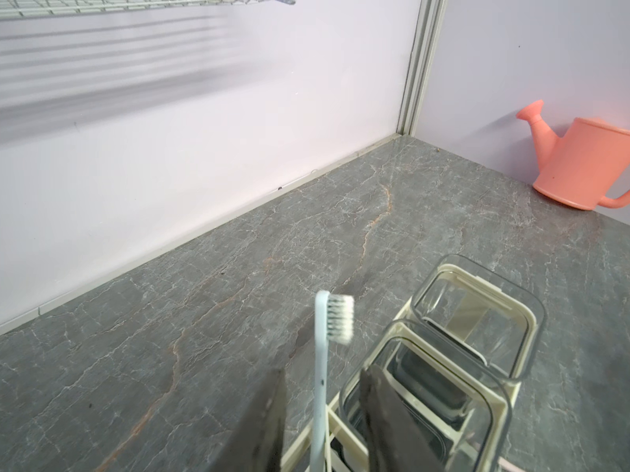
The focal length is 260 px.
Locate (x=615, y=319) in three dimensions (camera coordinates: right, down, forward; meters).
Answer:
(0.348, 0.090, 0.302)

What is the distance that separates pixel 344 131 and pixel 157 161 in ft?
1.193

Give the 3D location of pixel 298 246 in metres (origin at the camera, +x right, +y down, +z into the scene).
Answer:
(-0.023, 0.013, 0.383)

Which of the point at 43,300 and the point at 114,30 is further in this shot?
the point at 43,300

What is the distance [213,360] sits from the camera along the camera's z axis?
10.70 inches

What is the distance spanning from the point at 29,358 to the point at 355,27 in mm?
614

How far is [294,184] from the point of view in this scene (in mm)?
494

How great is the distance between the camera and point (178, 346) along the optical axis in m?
0.282

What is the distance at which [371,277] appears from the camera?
13.60 inches

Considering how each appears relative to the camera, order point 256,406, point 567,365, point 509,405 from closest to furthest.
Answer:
1. point 256,406
2. point 509,405
3. point 567,365

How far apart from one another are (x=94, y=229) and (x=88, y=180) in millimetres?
61

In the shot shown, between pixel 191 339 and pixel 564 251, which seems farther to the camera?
pixel 564 251

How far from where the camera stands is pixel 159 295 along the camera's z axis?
0.326 metres

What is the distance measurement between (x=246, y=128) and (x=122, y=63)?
0.534 ft

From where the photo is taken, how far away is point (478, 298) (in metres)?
0.223

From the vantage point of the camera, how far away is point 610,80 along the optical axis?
0.412 meters

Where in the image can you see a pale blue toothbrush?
[320,368]

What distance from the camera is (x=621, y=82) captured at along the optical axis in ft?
1.325
